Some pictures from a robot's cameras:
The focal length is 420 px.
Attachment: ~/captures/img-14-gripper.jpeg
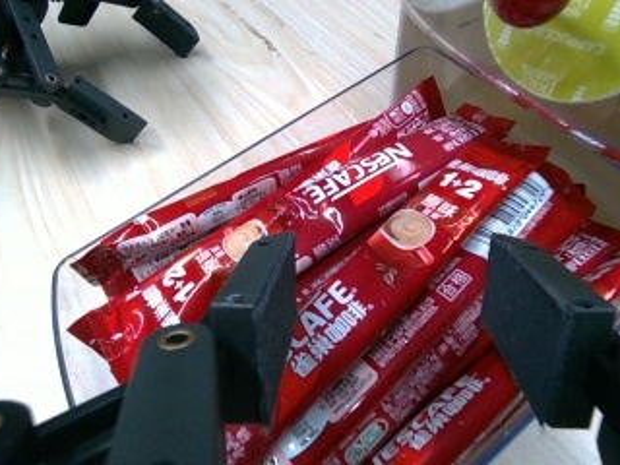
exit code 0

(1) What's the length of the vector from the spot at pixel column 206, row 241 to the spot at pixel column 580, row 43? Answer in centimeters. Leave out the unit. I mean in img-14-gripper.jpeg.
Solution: 11.9
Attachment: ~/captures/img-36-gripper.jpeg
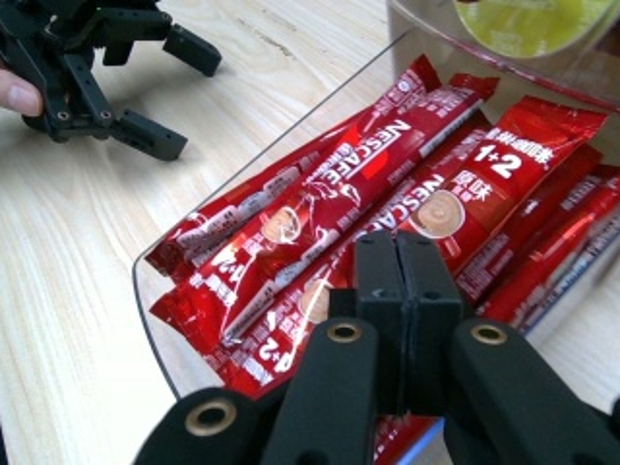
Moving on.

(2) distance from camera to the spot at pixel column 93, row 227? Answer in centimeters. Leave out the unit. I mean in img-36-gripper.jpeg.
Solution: 27.8
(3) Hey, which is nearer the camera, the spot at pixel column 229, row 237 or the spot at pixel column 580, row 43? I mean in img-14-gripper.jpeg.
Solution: spot at pixel column 580, row 43
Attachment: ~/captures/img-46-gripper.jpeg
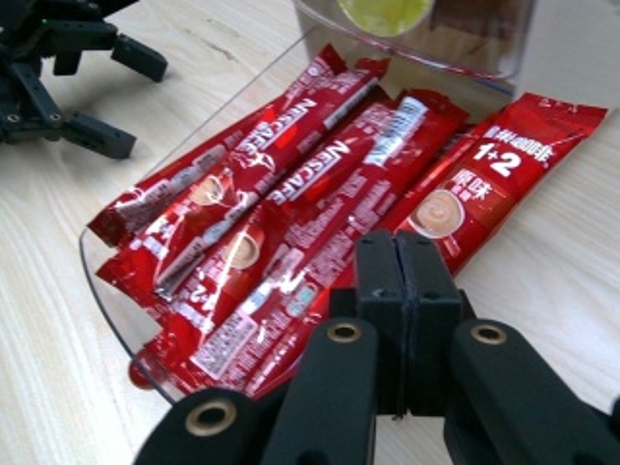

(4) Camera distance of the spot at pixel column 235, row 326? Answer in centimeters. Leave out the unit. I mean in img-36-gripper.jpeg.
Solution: 14.3
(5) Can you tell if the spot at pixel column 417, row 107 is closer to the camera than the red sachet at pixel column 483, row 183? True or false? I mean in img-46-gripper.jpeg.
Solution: false
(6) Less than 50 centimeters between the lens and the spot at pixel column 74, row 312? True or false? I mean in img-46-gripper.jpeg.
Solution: true
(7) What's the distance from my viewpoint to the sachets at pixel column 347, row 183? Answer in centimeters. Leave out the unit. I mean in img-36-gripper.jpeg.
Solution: 15.8
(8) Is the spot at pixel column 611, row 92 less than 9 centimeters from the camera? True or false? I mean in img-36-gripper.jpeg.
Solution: false
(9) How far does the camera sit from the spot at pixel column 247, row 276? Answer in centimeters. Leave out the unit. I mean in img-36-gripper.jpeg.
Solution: 14.7
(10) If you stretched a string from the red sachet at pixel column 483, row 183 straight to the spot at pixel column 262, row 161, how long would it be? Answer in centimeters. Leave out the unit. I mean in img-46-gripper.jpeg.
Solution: 9.3
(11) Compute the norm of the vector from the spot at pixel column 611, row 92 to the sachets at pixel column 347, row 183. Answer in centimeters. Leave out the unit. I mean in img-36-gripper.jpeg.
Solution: 8.8
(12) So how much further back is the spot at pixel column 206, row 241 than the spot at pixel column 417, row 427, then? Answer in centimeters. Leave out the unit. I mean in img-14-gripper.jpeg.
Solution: 3.6
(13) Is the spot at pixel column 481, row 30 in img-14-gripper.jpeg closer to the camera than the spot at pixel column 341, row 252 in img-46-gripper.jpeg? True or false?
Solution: true
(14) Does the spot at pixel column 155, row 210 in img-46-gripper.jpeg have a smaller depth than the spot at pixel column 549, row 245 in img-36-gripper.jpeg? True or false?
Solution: false
